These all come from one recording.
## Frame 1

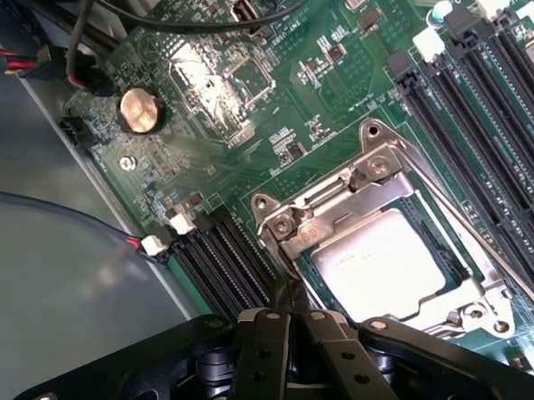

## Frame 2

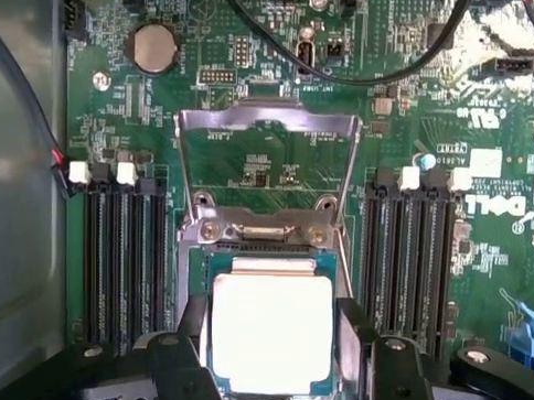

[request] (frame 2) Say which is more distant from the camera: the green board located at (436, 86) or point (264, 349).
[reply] The green board located at (436, 86).
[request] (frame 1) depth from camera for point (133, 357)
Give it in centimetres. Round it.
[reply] 9 centimetres.
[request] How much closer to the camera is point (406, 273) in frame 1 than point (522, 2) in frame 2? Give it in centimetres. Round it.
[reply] 4 centimetres.
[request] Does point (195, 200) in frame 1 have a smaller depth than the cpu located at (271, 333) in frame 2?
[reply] No.
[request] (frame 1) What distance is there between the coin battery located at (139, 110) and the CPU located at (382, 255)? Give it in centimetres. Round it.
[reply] 12 centimetres.
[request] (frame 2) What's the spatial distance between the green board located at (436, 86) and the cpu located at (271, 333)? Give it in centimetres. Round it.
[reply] 13 centimetres.
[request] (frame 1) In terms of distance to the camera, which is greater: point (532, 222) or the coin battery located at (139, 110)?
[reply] The coin battery located at (139, 110).
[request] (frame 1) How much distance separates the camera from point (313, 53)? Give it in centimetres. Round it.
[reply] 14 centimetres.
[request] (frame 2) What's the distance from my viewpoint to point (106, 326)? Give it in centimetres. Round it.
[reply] 20 centimetres.
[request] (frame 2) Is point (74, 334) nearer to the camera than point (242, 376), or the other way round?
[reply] Point (242, 376).
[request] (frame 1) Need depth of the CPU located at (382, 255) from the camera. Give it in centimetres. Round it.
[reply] 15 centimetres.
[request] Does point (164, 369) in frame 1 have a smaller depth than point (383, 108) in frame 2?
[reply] Yes.
